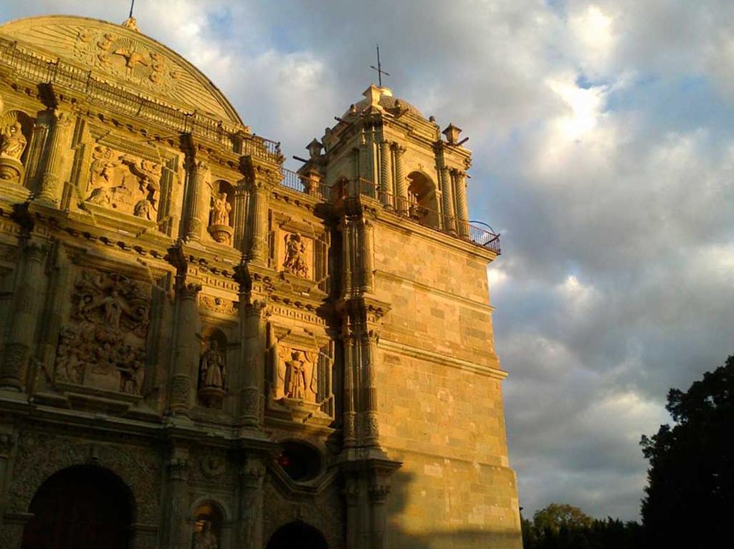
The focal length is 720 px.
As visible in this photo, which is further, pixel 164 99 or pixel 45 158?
pixel 164 99

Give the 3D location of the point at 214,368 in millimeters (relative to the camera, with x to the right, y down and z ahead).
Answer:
(-3497, 2172, 16609)

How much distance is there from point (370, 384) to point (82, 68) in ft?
36.1

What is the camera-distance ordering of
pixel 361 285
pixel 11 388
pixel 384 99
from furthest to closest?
pixel 384 99, pixel 361 285, pixel 11 388

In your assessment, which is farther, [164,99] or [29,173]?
[164,99]

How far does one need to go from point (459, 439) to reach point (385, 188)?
26.4ft

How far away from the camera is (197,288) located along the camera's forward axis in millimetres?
17016

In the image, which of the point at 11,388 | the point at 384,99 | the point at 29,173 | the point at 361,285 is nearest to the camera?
the point at 11,388

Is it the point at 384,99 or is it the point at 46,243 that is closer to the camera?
the point at 46,243

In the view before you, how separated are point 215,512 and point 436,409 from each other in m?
6.76

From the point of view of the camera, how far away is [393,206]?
22453 millimetres

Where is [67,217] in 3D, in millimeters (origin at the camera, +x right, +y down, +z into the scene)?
(-6486, -1240, 15641)

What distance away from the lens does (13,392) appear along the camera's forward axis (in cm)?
1356

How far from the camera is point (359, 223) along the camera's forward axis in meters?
20.7

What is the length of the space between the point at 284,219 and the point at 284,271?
1716mm

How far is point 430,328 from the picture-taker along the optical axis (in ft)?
68.0

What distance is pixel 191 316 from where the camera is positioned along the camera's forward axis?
16703 millimetres

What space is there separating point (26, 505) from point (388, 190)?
44.6ft

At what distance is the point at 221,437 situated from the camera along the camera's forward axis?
15.7 m

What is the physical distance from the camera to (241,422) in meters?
16.3

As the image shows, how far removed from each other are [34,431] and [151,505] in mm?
2740

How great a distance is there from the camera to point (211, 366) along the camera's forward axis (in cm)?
1666

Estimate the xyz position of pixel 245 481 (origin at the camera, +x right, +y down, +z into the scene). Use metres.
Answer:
(-2.62, 4.47, 15.62)
